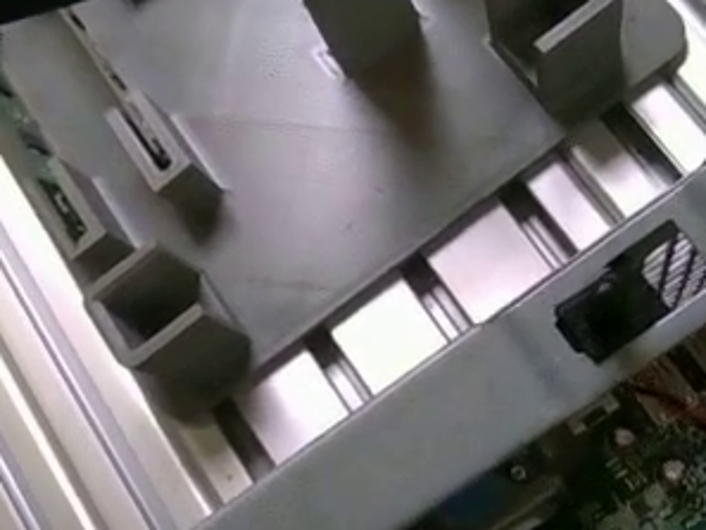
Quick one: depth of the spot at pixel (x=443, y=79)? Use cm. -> 31.7 centimetres.
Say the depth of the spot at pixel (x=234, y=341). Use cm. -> 29.8 centimetres.
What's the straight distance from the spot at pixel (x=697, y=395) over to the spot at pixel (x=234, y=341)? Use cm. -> 13.9 centimetres.
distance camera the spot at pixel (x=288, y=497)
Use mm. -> 122 millimetres.
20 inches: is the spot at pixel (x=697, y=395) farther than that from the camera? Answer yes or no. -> No.
